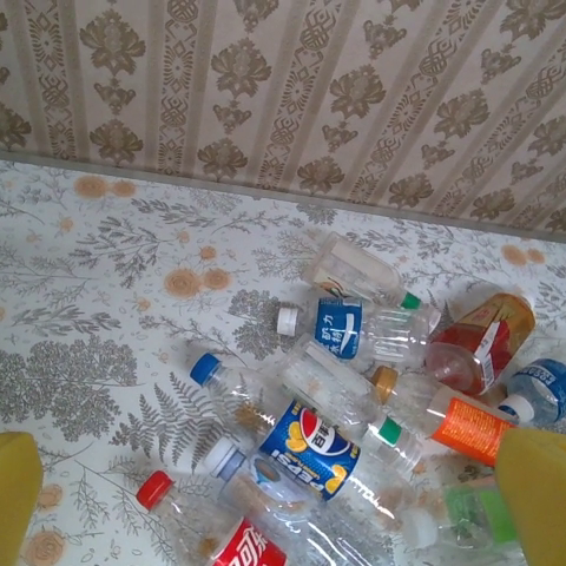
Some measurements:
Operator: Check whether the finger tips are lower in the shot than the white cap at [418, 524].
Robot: No.
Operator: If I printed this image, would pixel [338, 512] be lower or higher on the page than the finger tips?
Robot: Pixel [338, 512] is lower in the image.
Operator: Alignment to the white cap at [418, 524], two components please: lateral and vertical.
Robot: Centering the claw on the white cap at [418, 524] means moving it 14cm to the right and 30cm down.
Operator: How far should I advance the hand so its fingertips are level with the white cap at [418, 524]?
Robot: The approach depth from the fingertips to the white cap at [418, 524] is about 21cm.
